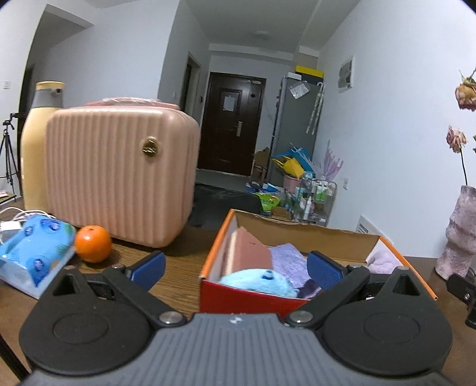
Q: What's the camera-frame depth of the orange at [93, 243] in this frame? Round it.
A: 28 cm
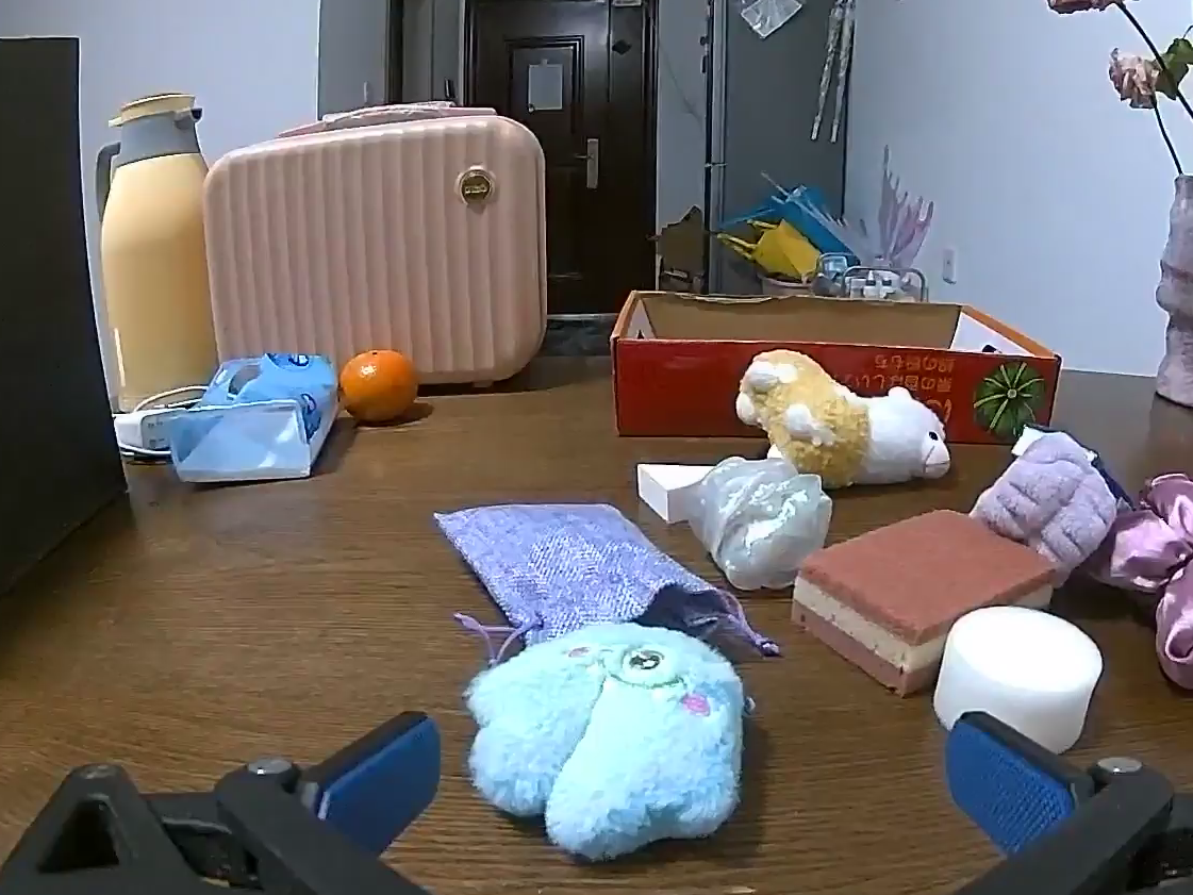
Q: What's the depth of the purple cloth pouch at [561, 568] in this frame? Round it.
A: 31 cm
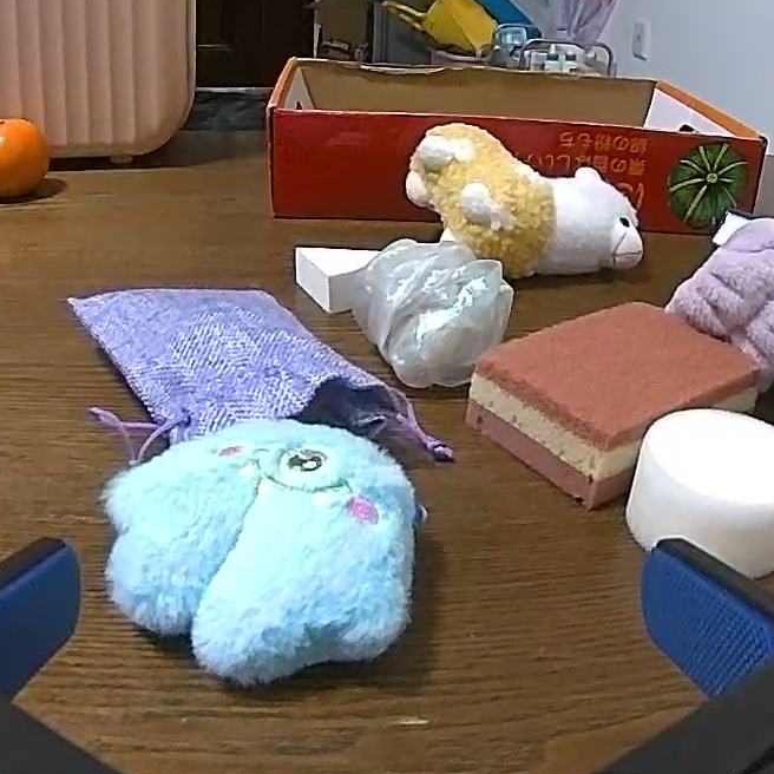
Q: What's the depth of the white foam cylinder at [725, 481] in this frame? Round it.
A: 25 cm
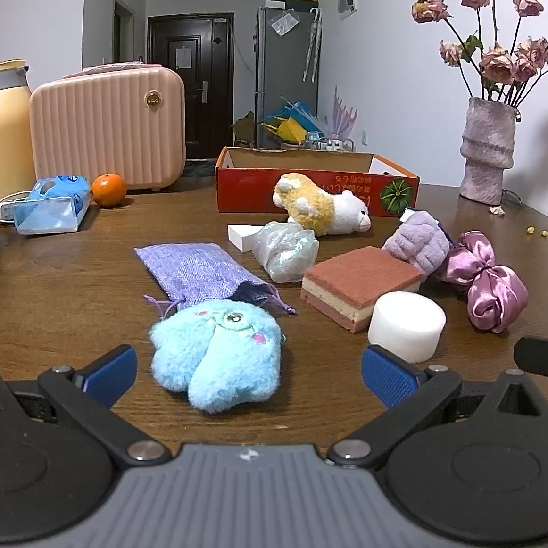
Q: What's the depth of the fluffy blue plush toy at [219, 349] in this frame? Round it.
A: 21 cm
